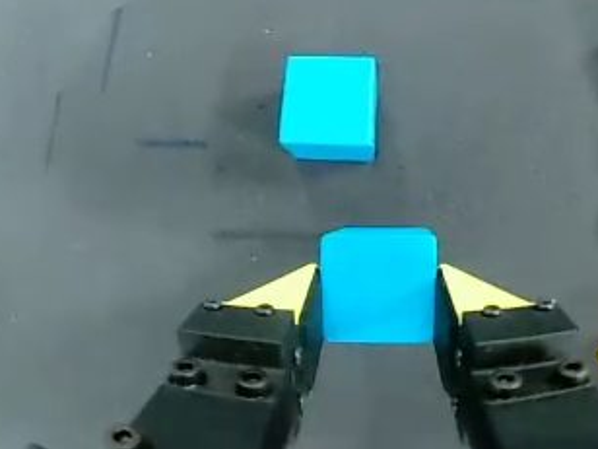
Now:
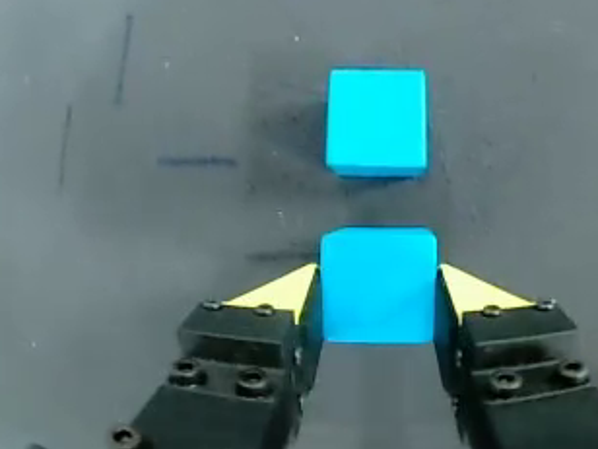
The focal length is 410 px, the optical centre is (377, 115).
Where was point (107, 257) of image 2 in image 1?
[88, 234]
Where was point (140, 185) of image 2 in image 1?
[121, 166]
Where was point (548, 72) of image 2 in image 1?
[508, 67]
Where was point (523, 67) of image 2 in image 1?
[483, 61]
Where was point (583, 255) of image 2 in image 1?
[541, 247]
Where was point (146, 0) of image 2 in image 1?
out of view
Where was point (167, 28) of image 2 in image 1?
[153, 22]
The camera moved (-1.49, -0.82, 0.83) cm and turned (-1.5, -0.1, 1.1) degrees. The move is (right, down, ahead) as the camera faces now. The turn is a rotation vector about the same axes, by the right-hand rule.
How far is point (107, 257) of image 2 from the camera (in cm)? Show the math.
Same point in image 1: (88, 234)
Lens distortion: too large to triangulate
Depth by eye: about 14.1 cm
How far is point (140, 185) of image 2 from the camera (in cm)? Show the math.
Same point in image 1: (121, 166)
Lens distortion: too large to triangulate
Depth by eye: about 14.8 cm
